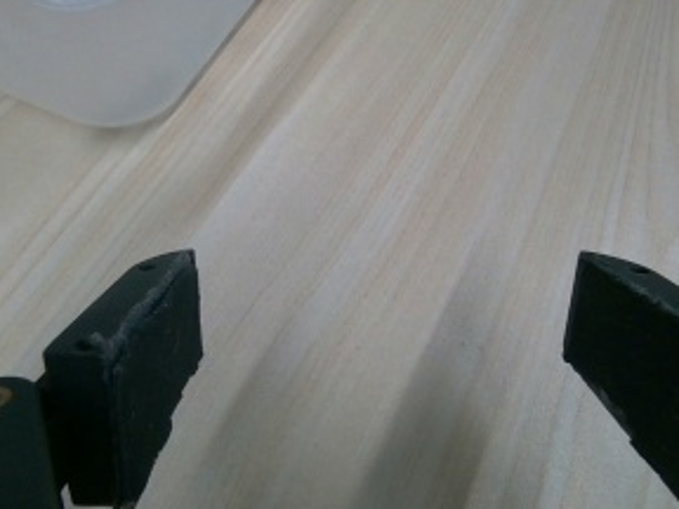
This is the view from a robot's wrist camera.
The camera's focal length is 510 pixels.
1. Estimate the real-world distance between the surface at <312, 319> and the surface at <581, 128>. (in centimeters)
Straight line: 11.1 centimeters.
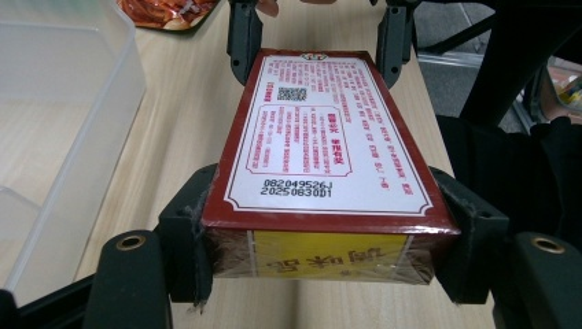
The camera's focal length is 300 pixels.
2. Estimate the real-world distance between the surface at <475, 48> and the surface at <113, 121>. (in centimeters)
Straight line: 144.1 centimeters.
